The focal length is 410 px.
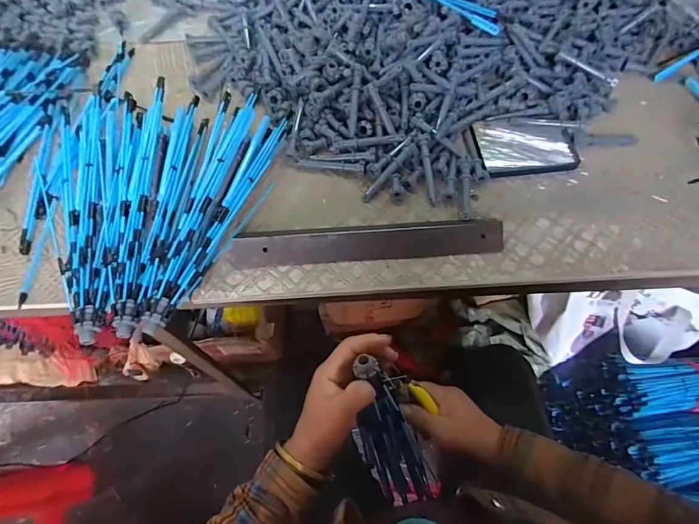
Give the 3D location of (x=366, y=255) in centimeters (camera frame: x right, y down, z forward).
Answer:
(2.0, -0.8, 48.4)

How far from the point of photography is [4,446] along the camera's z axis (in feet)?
3.561

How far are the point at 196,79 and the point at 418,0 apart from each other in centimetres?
35.4

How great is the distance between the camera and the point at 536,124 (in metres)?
0.570

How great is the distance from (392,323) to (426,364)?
6.26 inches

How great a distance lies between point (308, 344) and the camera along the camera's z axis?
3.939 feet

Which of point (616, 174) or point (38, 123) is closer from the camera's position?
point (616, 174)

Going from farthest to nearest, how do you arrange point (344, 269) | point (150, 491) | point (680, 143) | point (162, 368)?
point (162, 368) > point (150, 491) > point (680, 143) > point (344, 269)

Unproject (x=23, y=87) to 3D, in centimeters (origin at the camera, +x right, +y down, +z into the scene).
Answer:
(-45.6, -24.5, 58.1)

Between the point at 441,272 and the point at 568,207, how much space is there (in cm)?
19.0

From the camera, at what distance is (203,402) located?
112.7 centimetres

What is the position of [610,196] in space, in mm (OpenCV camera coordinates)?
(334, -84, 515)

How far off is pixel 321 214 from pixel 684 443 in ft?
2.420

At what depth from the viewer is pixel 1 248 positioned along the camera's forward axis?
0.499 meters

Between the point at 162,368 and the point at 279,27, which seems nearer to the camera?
the point at 279,27

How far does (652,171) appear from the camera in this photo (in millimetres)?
525

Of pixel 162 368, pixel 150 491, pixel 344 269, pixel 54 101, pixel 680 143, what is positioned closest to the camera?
pixel 344 269

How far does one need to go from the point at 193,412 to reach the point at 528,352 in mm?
876

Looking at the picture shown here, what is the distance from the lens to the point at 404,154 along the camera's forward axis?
528 millimetres

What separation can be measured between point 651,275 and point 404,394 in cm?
30.9

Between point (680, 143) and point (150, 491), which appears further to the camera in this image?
point (150, 491)

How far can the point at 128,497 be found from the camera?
102.1 centimetres

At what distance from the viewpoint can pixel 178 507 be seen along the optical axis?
1012 mm
